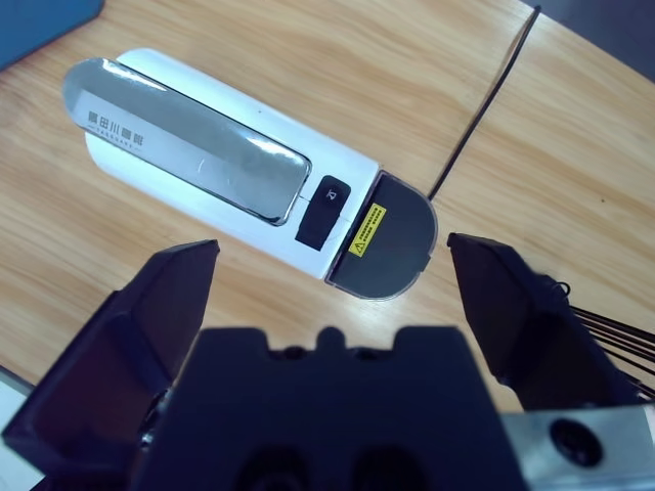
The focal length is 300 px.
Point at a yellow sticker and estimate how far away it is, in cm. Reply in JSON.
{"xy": [362, 239], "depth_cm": 25.2}
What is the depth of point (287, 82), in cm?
40.0
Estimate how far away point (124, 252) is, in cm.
42.7
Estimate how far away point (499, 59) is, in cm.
39.2
